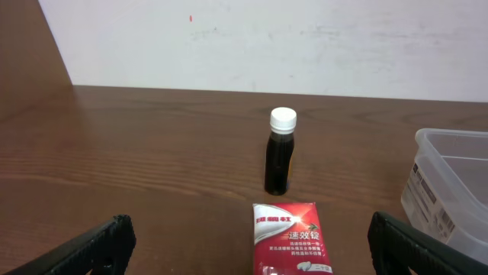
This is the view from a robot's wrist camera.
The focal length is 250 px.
Moving the container at x=444, y=195 over to the white cap at x=284, y=114 requires a horizontal shift in the frame to the left.
From the jaws, the red packet at x=290, y=250 is off to the right as seen in the photo.
For the white cap at x=284, y=114 versus the container at x=444, y=195 in the camera frame, the vertical direction is up.
For the red packet at x=290, y=250 versus the white cap at x=284, y=114 in the camera frame, the vertical direction is down.
